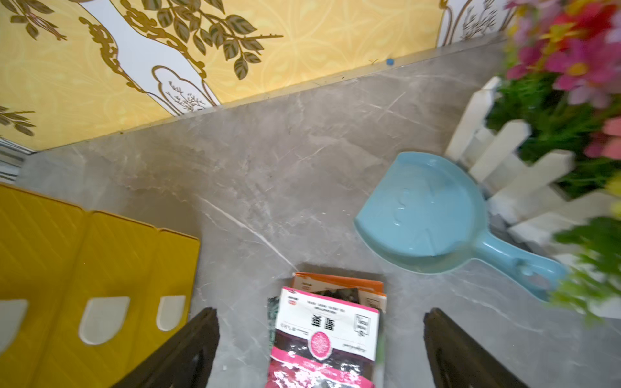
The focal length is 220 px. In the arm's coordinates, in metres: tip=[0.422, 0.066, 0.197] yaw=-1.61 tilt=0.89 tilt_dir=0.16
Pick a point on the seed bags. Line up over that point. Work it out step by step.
Seed bags: at (327, 331)
Where the gripper would land: (348, 304)
Gap right in the image ≈ -0.024 m
Gap up in the image ≈ -0.026 m
Image right, in the arm's axes = (cos(yaw), sin(yaw)) = (cos(-1.61), sin(-1.61)) = (-0.039, -0.999)
Image up, in the arm's axes = (-sin(yaw), cos(yaw)) = (0.999, -0.039)
Move = gap right * image right + gap up * image up = -0.024 * (-0.039, -0.999) + (-0.026) * (0.999, -0.039) = (-0.025, 0.025) m
Target = tip + move = (0.422, 0.066) + (-0.025, 0.025) = (0.397, 0.091) m
Distance to move = sqrt((-0.025)^2 + 0.025^2) = 0.035 m
Lined up to begin with (within 0.02 m)? 0.035 >= 0.02, so no
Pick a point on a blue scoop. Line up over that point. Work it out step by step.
Blue scoop: at (426, 218)
Where the gripper would land: (348, 304)
Gap right in the image ≈ 0.100 m
Gap up in the image ≈ 0.093 m
Image right, in the arm's axes = (cos(yaw), sin(yaw)) = (cos(-1.61), sin(-1.61)) = (-0.039, -0.999)
Image up, in the arm's axes = (-sin(yaw), cos(yaw)) = (0.999, -0.039)
Move = gap right * image right + gap up * image up = 0.100 * (-0.039, -0.999) + 0.093 * (0.999, -0.039) = (0.089, -0.104) m
Target = tip + move = (0.422, 0.066) + (0.089, -0.104) = (0.511, -0.038) m
Distance to move = sqrt(0.089^2 + (-0.104)^2) = 0.137 m
Lined up to begin with (within 0.02 m)? 0.137 >= 0.02, so no
